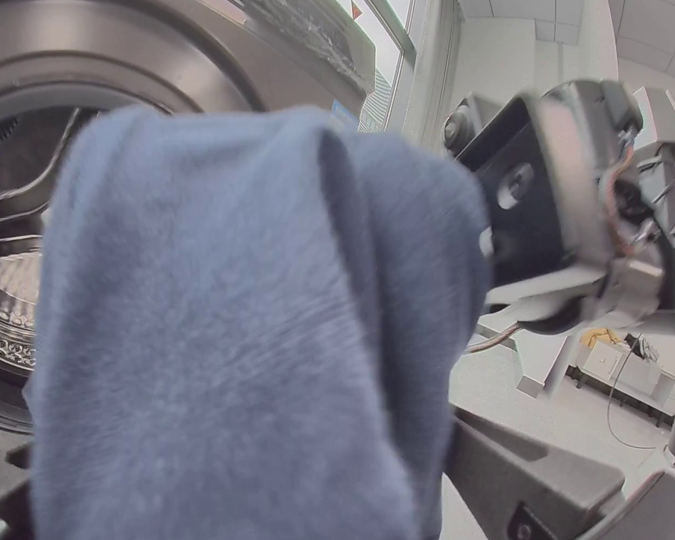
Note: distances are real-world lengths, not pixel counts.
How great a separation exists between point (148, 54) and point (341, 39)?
24.1 cm

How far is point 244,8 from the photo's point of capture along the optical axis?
0.587 feet

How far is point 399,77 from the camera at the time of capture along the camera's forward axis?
184.3cm

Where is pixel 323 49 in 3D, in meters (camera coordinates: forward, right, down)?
(0.268, -0.004, -0.251)

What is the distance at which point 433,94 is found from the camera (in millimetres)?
1842

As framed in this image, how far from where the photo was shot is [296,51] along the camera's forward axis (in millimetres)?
243

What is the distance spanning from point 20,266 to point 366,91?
24.09 inches

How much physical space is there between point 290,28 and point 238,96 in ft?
0.315

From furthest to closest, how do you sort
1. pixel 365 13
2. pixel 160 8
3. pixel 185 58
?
pixel 365 13
pixel 185 58
pixel 160 8

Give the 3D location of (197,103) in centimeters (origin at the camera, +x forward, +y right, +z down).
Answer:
(19.6, -11.5, -14.6)

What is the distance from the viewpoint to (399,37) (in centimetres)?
160.5

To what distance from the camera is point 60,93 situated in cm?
10.4

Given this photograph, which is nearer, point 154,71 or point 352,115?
point 154,71

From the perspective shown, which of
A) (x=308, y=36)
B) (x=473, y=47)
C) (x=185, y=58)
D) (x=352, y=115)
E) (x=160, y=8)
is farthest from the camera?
(x=473, y=47)

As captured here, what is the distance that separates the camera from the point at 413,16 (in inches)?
66.33

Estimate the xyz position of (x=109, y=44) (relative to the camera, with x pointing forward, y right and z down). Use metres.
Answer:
(0.119, -0.154, -0.166)

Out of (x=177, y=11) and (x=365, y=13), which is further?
(x=365, y=13)

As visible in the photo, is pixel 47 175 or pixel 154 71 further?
pixel 47 175

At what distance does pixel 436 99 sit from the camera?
1.894 m

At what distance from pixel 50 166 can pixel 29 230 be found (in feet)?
0.362

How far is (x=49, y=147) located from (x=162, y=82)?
11.57 inches

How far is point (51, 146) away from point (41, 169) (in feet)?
0.133

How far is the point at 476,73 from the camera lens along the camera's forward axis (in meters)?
2.015
